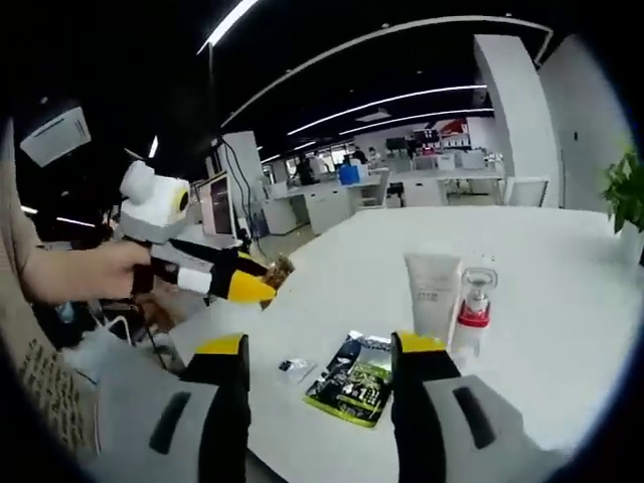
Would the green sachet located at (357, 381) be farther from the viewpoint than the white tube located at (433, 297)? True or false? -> true
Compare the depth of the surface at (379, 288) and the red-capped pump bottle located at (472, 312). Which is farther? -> the surface at (379, 288)
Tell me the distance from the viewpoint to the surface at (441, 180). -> about 221.7 cm
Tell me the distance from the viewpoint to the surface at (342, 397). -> about 23.6 cm
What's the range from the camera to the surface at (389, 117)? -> about 461.1 cm
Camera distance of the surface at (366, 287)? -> about 50.3 cm
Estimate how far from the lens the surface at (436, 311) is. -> about 19.6 cm
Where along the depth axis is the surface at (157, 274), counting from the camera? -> about 17.1 cm
